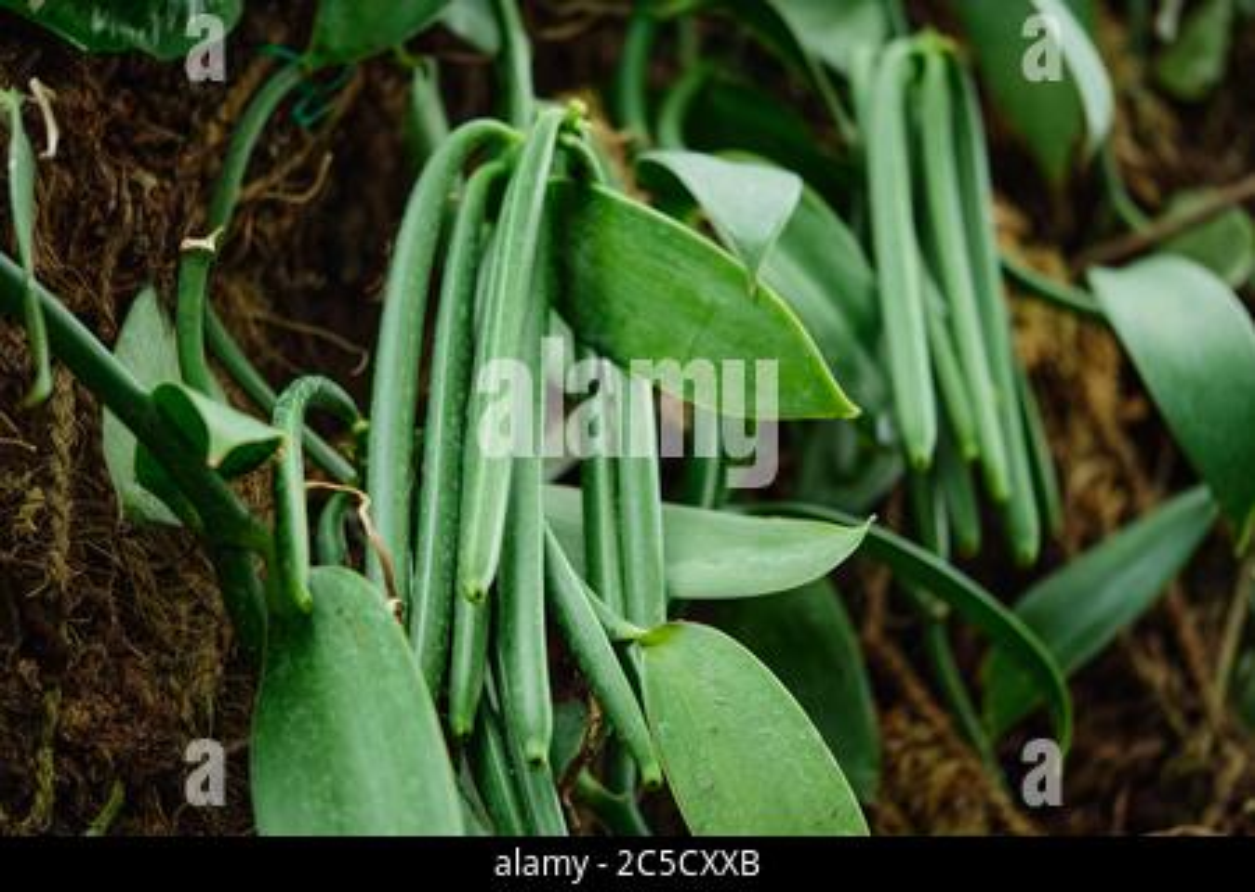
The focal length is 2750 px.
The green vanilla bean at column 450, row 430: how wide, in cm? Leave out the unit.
0.9
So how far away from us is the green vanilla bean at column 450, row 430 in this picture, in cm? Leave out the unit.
77.6
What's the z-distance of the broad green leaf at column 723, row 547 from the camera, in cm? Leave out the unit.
81.4
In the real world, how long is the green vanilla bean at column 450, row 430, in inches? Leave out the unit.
5.7
